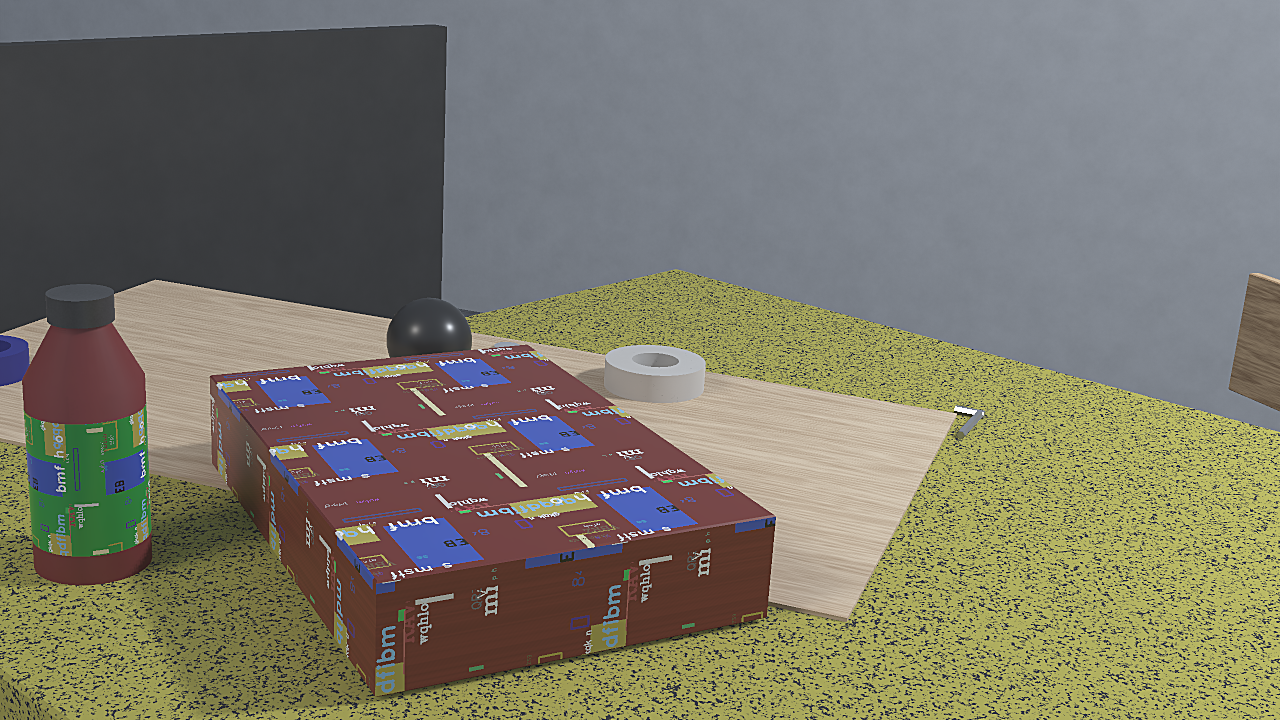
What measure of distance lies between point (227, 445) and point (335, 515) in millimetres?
175

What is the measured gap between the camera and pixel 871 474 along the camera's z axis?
925 millimetres

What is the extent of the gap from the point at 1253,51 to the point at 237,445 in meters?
2.55

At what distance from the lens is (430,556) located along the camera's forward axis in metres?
0.66

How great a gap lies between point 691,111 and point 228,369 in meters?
2.37

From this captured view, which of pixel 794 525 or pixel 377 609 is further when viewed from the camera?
pixel 794 525

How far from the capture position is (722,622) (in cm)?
72.5

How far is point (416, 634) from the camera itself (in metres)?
0.65

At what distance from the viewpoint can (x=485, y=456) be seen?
0.77 metres

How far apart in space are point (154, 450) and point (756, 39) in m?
2.50

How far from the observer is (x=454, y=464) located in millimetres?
758

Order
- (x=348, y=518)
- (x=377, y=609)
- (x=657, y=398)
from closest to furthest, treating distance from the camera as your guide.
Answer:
(x=377, y=609), (x=348, y=518), (x=657, y=398)

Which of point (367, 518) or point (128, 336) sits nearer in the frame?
point (367, 518)

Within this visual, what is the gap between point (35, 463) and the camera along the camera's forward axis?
2.365 ft

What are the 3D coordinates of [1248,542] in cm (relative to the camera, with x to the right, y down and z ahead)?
(34.0, 10.2, 86.6)

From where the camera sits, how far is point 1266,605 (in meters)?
0.79

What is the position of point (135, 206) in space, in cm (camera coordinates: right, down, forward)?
(-43.1, -13.1, 132.6)
